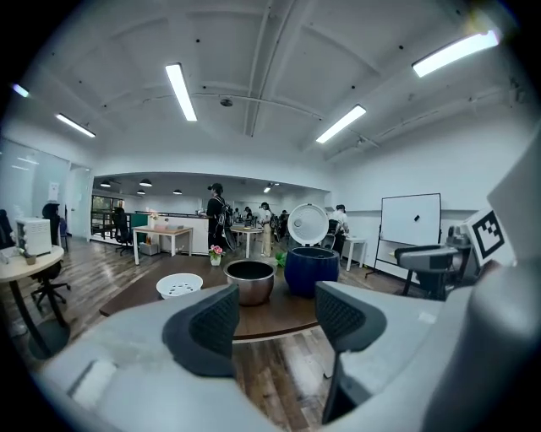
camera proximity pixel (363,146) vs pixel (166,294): pixel (166,294)
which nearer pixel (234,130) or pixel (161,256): pixel (161,256)
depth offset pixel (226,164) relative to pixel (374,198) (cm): 44
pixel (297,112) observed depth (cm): 219
